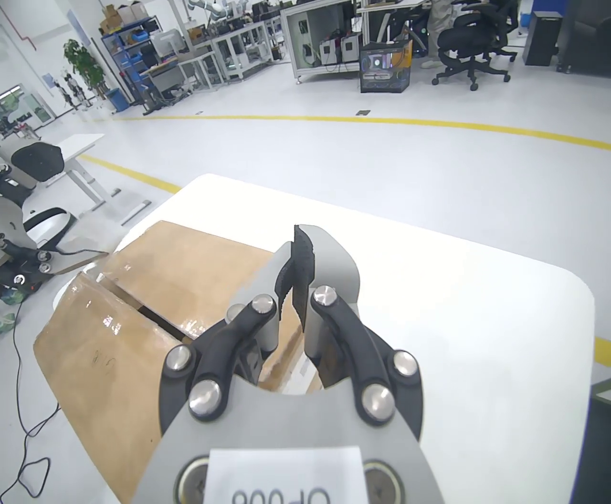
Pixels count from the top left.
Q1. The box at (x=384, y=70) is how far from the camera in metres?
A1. 2.25 m.

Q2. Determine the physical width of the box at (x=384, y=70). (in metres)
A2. 0.51 m.

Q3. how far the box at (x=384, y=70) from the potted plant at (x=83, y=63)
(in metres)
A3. 6.02 m.

